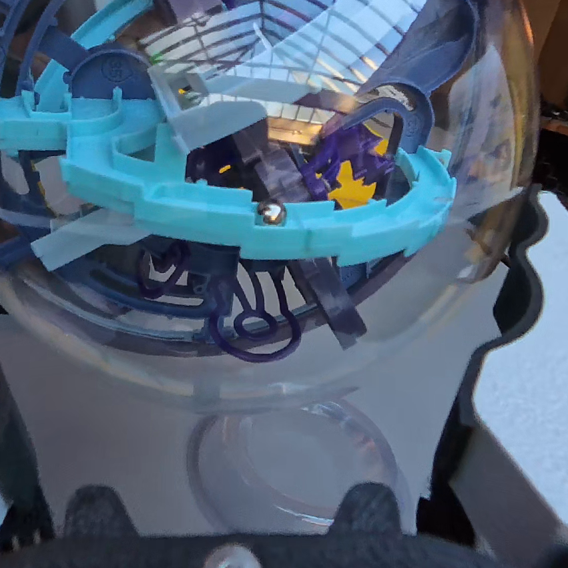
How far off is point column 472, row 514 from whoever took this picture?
About 0.080 meters
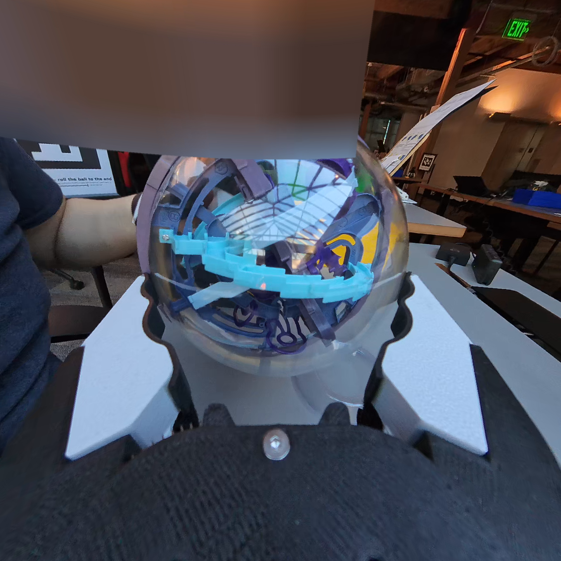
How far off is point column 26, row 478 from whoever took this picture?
About 0.049 meters
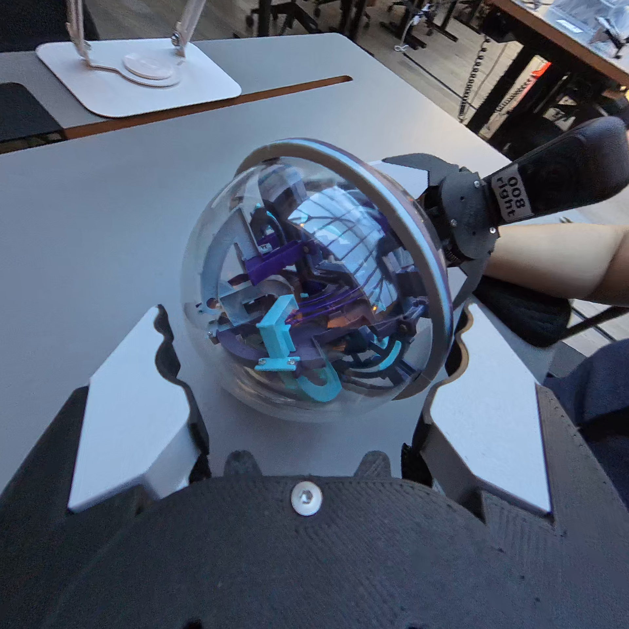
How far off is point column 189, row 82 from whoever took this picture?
About 0.401 meters
